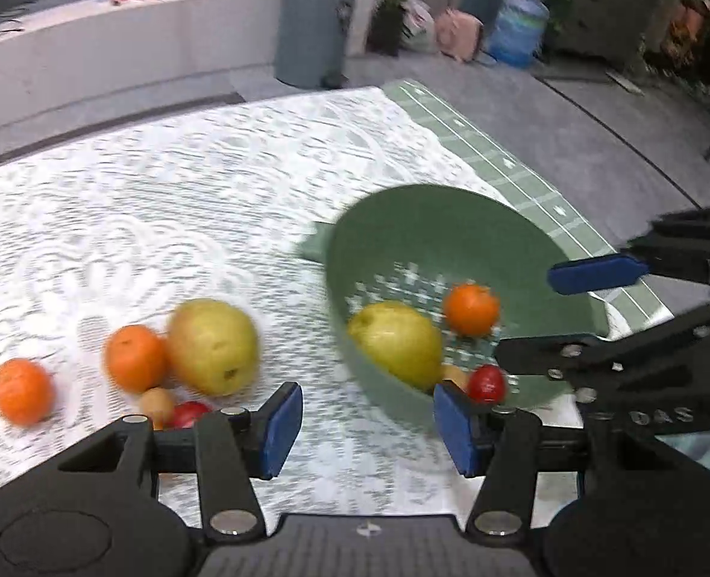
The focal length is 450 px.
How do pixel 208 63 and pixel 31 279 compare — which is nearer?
pixel 31 279

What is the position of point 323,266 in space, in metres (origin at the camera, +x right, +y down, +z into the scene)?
(-0.019, -0.013, 0.270)

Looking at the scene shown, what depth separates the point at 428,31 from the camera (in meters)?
1.836

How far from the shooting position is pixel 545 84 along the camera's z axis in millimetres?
2071

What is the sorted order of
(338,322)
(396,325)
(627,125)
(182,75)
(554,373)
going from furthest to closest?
(627,125)
(182,75)
(396,325)
(338,322)
(554,373)

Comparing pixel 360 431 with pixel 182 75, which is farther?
pixel 182 75

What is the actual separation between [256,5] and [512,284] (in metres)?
1.461

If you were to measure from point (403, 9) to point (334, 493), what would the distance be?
197.6cm

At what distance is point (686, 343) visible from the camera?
12.4 centimetres

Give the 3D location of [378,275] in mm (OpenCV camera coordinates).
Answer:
(20, -11, 376)

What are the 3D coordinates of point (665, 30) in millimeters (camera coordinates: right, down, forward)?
(3038, -2541, 3082)

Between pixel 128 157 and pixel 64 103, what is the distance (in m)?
1.154

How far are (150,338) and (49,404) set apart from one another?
0.090m

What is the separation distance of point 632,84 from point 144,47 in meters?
3.198

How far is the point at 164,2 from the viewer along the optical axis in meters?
1.149

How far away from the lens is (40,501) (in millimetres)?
55

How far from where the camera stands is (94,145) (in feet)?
1.452

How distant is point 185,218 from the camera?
1.288 ft

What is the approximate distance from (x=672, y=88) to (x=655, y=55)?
38.1 centimetres

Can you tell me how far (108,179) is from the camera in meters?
0.411

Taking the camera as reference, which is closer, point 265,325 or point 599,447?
point 599,447

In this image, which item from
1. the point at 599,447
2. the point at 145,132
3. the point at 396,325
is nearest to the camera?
the point at 599,447

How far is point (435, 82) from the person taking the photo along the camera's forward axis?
172.2 cm
